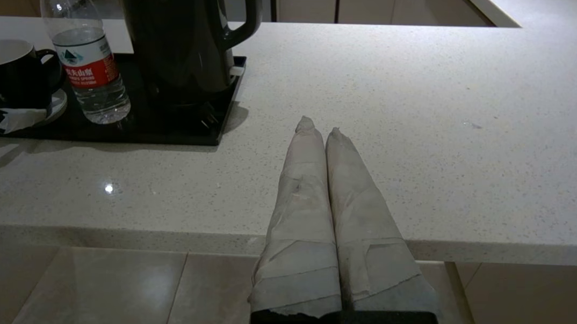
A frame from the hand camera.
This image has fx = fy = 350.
Input: Find the real distance, not the image one, between the surface at 484,29 and the surface at 366,116.
Output: Looks like 45.0 cm.
Input: Please tell me the depth of the surface at 484,29 as seen from the camera.
Output: The camera is 73.4 cm from the surface at 484,29.
Input: How far from the camera would you say the surface at 98,218 is?
Output: About 35.6 cm.
Input: Is the surface at 462,93 or the surface at 132,321 the nearer one?
Output: I'd say the surface at 462,93.
Input: please estimate depth for the surface at 14,220
Output: I'd say 35.0 cm.
Input: Estimate the true distance between the surface at 132,321 and the surface at 14,220.
Output: They're about 89.4 cm apart.
Input: How far is the surface at 98,218 away from the surface at 284,5?
Output: Close to 167.0 cm.
Input: does the surface at 366,116 sit closer to the lens than the surface at 284,5 does
Output: Yes.
